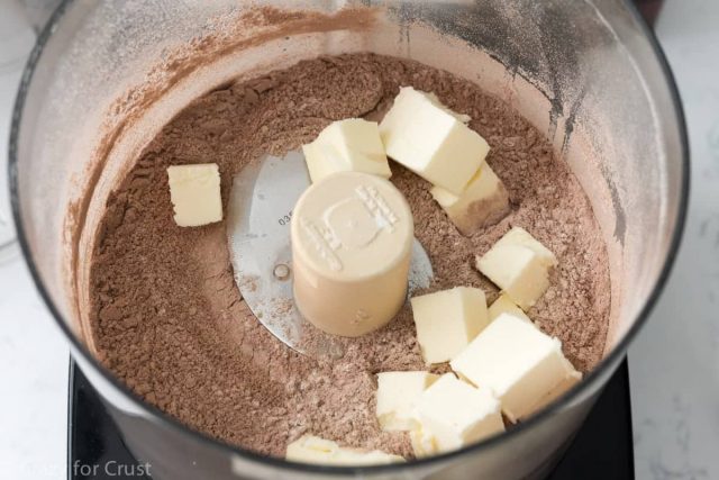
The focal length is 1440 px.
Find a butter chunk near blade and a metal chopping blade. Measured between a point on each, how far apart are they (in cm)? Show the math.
Butter chunk near blade: at (516, 365), depth ~ 45.4 cm
Metal chopping blade: at (274, 252), depth ~ 51.6 cm
Gap in the image plane ~ 8.8 cm
Depth gap = 51.6 - 45.4 = 6.2 cm
Straight-line distance = sqrt(gap in the image plane**2 + depth gap**2) = sqrt(8.8**2 + 6.2**2) = 10.8 cm
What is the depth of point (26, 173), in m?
0.43
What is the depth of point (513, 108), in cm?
53.9
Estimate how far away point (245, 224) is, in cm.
52.0
